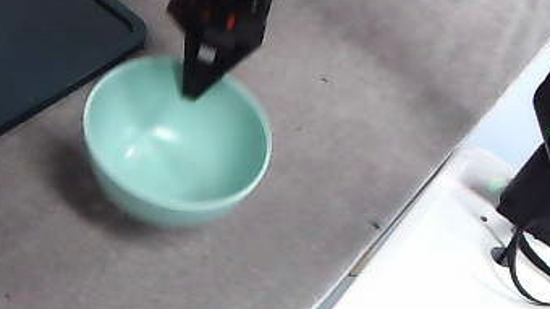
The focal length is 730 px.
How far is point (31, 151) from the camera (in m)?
0.537
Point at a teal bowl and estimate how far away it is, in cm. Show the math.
Pixel: (177, 160)
Opposite edges: (84, 113), (261, 176)
Size in pixels = √((261 − 84)² + (176 − 113)²) = 188 px
True size ≈ 12.6 cm
Depth = focal length × true size / size in pixels = 730 × 12.6 / 188 = 48.9 cm
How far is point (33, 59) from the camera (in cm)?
58.7
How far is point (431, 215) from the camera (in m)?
0.597
